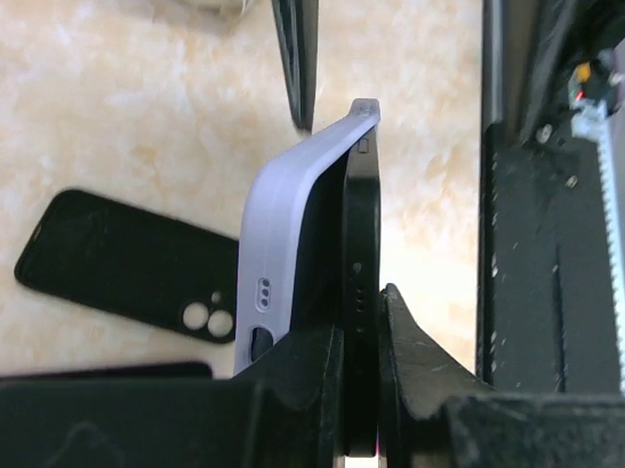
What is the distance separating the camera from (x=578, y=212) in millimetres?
430

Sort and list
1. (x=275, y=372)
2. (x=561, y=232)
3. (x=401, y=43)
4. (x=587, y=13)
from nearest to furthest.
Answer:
1. (x=275, y=372)
2. (x=587, y=13)
3. (x=561, y=232)
4. (x=401, y=43)

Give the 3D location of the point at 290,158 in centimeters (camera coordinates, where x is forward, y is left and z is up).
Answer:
(10.7, 0.4, 1.6)

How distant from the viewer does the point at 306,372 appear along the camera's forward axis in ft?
0.268

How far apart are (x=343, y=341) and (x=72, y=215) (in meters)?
0.313

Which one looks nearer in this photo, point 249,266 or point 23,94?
point 249,266

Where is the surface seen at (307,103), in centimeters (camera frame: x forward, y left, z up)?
(16.0, 0.1, 4.2)

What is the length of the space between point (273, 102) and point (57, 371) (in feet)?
0.837

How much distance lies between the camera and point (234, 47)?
0.435 m

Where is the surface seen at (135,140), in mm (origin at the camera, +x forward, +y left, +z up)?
(390, 134, 71)

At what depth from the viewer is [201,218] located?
37.7 cm

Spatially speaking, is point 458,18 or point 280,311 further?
point 458,18

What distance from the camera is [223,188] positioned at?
388 millimetres

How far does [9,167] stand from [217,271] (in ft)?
0.536

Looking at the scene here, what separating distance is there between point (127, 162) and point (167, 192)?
0.038 metres

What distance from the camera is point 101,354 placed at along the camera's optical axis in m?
0.335

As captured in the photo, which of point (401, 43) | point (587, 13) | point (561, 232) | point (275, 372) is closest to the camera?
point (275, 372)

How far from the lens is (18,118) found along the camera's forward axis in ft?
1.250

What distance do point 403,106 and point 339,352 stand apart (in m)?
0.383

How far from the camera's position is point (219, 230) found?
377mm

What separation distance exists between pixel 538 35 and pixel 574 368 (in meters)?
0.328

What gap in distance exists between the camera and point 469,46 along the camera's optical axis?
0.485 meters

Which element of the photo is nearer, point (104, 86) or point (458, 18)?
point (104, 86)
